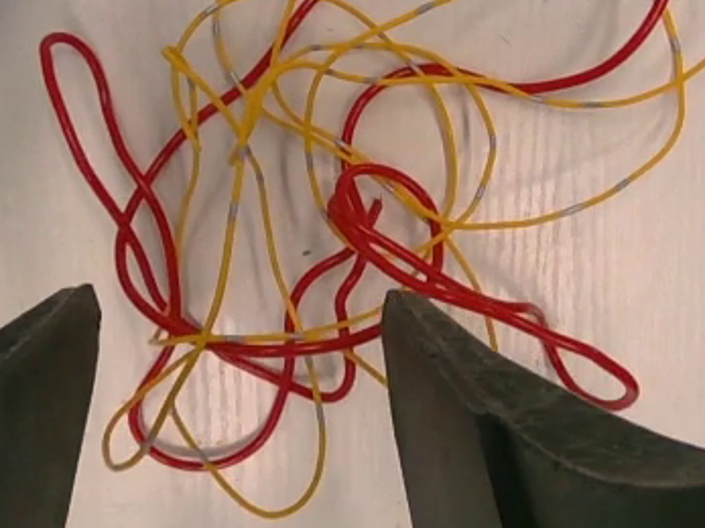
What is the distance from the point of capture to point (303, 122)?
0.200 metres

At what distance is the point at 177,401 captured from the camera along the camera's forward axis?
0.701ft

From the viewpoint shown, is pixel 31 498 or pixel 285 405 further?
pixel 285 405

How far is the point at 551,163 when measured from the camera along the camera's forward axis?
0.207 meters

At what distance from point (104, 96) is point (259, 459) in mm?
105

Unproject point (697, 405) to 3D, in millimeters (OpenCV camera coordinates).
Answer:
(91, 37, 223)

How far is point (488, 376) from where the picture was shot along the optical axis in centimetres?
10.2

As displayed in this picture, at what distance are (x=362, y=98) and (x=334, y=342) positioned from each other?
0.205ft

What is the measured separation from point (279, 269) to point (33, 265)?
0.215 ft

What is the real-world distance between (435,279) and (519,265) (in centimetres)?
2.3

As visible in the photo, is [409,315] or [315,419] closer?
[409,315]

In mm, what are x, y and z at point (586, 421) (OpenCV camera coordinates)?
(24, 16, 88)

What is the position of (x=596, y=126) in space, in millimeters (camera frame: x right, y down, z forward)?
(61, -35, 206)

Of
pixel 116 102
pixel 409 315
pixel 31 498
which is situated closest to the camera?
pixel 31 498

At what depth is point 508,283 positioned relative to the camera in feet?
0.698

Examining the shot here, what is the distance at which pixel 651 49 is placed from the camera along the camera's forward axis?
203 mm

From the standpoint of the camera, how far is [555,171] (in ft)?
0.681

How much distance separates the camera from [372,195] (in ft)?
0.674

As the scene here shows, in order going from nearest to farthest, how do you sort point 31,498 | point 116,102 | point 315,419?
point 31,498, point 116,102, point 315,419

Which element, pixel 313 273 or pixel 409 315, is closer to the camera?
pixel 409 315

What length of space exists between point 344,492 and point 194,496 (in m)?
0.041

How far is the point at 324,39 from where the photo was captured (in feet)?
0.644

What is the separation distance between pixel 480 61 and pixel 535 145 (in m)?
0.025
